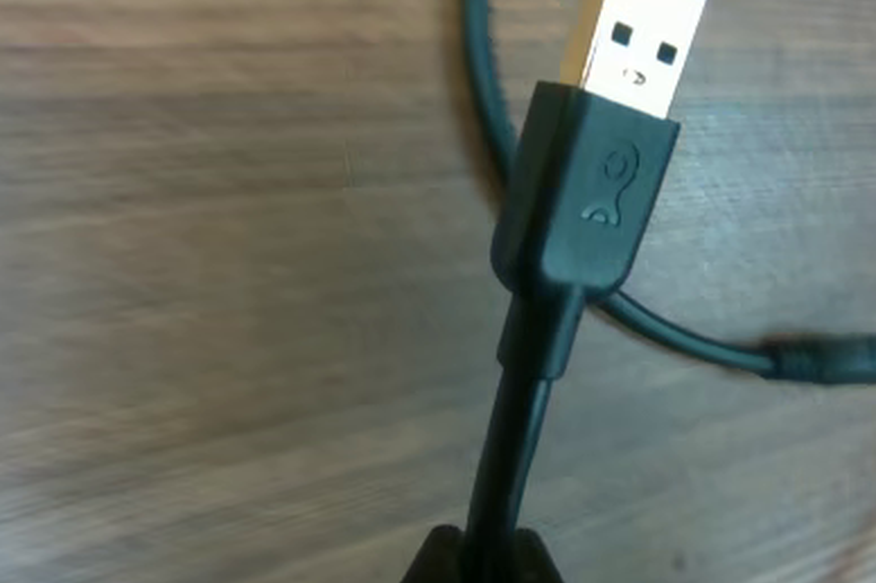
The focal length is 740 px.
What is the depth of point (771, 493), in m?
0.19
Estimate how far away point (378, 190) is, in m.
0.13
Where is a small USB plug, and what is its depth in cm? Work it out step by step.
Location: (640, 10)
Endpoints: (581, 13), (687, 52)
Span in pixels = √((687 - 581)² + (52 - 13)²) = 113 px
Real span ≈ 1.2 cm
Distance = focal length × real span / span in pixels = 740 × 1.2 / 113 = 7.9 cm
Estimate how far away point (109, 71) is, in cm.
10.9
